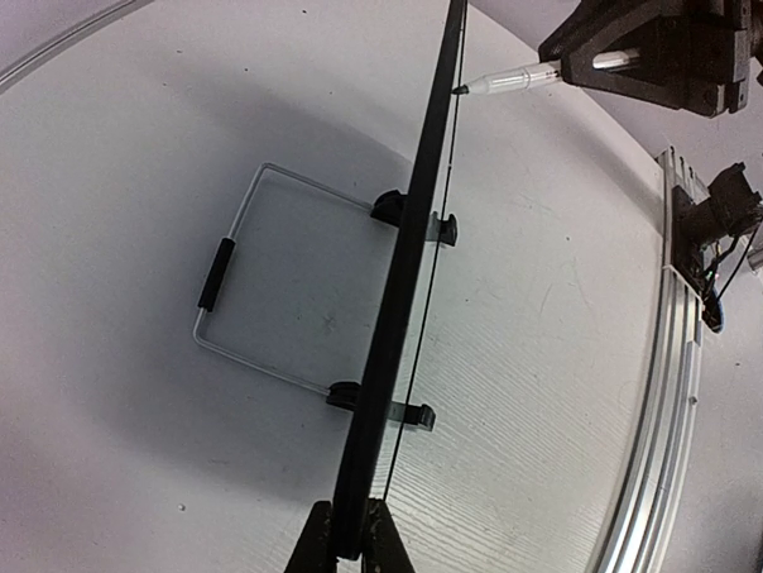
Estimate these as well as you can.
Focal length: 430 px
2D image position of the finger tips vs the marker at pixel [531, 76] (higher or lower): lower
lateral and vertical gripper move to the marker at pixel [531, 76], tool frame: right 73 millimetres, then up 104 millimetres
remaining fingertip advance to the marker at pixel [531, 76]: 114 millimetres
